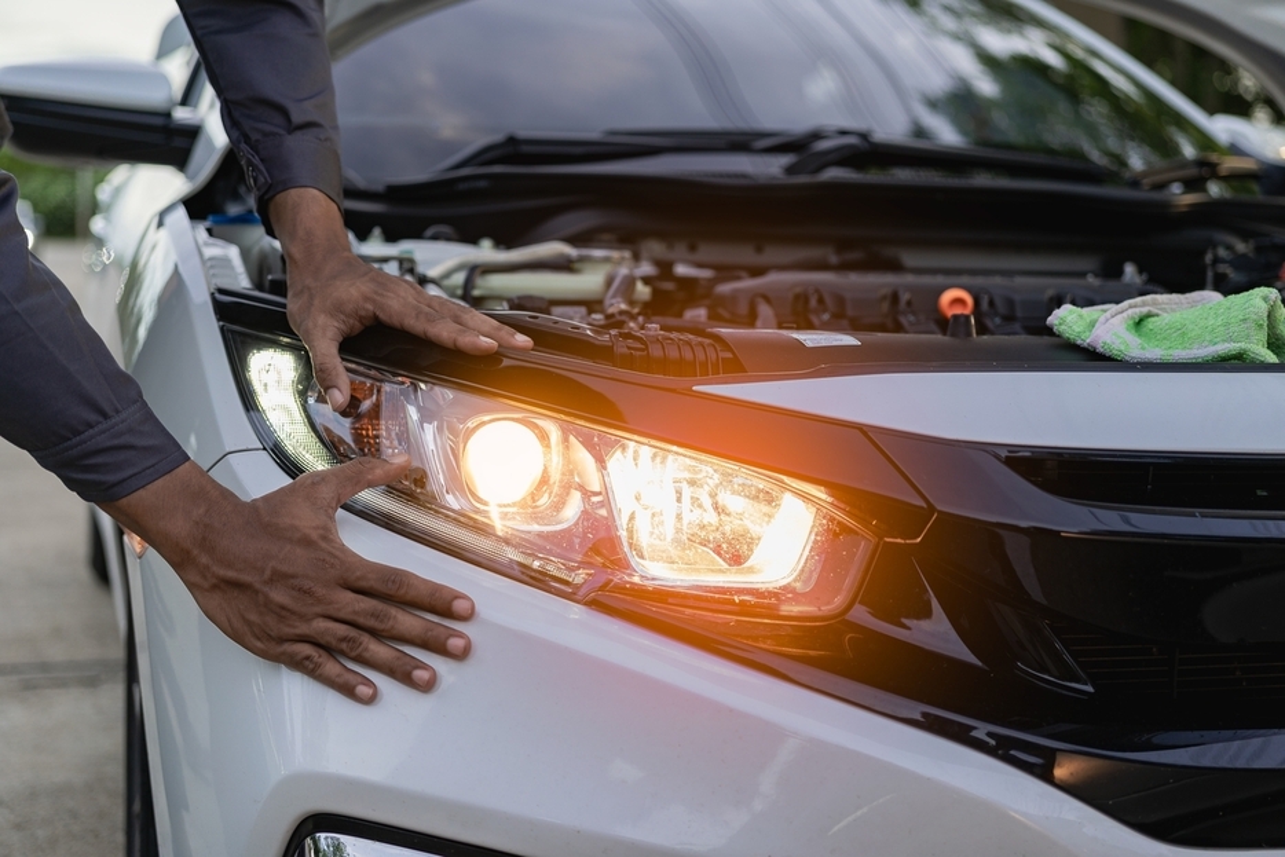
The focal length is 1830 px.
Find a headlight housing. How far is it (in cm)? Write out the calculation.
Pixel: (563, 494)
Opposite edges: (249, 400), (855, 582)
Apparent size = √((855 - 249)² + (582 - 400)²) = 633 px
Physical size ≈ 45.0 cm
Depth = focal length · physical size / apparent size = 1830 · 45.0 / 633 = 130.1 cm
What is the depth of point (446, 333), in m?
1.332
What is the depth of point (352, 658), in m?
1.258
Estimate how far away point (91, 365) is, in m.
1.329
